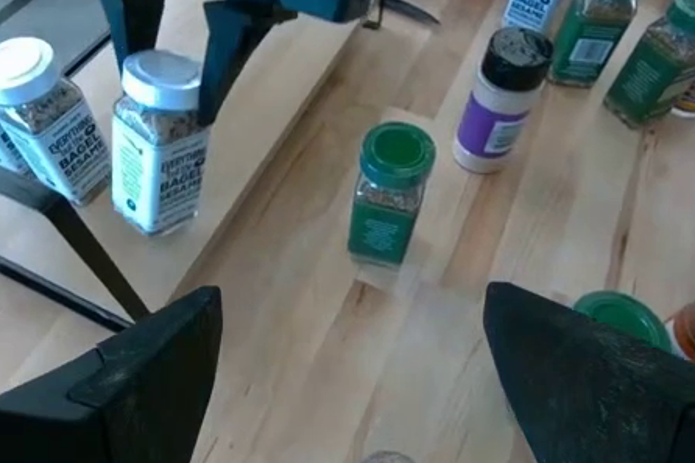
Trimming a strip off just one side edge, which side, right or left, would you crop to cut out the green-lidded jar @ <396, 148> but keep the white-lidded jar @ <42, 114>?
Right.
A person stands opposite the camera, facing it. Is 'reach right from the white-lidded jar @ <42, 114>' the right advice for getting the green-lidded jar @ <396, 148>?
No.
